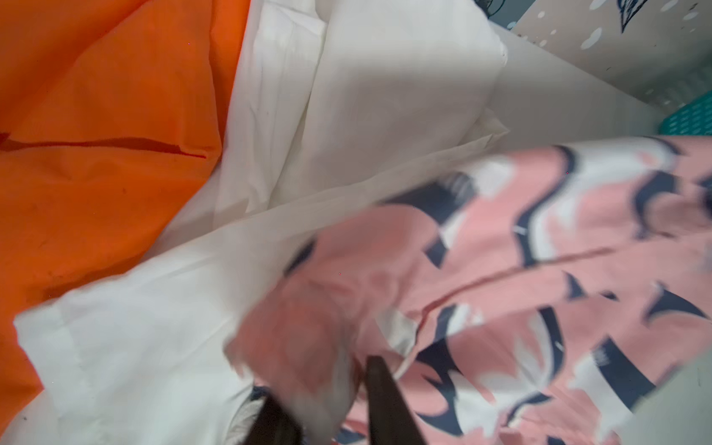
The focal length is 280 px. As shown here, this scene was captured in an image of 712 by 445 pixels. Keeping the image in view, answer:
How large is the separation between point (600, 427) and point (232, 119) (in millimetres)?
344

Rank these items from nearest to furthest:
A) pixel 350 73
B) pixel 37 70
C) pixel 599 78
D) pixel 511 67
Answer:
pixel 37 70 → pixel 350 73 → pixel 511 67 → pixel 599 78

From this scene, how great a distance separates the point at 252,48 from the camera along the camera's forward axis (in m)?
0.187

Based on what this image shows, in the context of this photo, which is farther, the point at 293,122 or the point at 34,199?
the point at 293,122

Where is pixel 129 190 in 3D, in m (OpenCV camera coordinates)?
(-0.145, -0.020, 0.174)

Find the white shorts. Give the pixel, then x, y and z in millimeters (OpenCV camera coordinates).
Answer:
(378, 90), at (18, -103, 235)

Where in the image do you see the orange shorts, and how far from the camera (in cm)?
(70,134), 15.8 cm

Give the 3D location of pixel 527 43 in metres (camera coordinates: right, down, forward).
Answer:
(0.234, -0.231, 0.393)

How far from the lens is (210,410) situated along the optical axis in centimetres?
17.9

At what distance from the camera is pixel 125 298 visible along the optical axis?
15.7 centimetres

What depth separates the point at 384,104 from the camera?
239mm

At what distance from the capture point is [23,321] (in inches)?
5.52

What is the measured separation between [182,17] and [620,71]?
0.586 meters

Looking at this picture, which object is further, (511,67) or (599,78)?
(599,78)

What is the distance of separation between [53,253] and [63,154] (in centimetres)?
5.3

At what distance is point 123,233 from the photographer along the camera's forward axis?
0.564 feet

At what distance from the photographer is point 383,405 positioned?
0.074 metres

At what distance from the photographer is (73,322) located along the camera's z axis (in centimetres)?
14.8

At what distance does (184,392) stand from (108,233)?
102 millimetres
